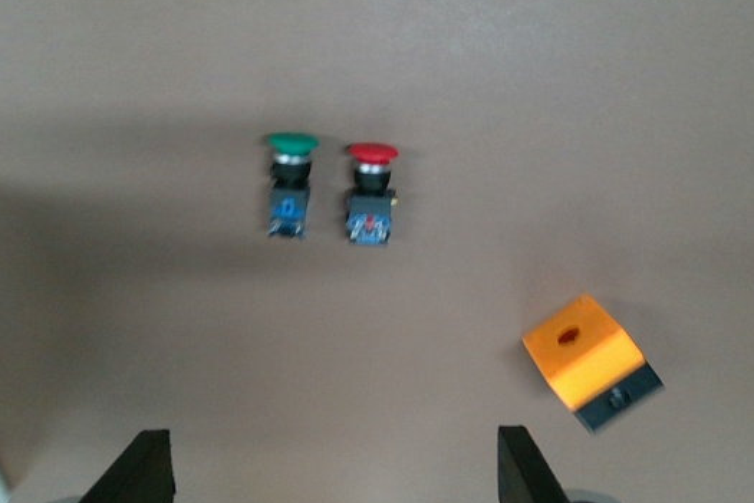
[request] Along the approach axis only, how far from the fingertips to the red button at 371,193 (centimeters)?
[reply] around 28.7 centimeters
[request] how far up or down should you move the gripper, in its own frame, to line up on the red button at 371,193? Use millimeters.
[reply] up 60 millimeters
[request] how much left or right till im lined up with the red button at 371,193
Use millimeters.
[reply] right 14 millimeters
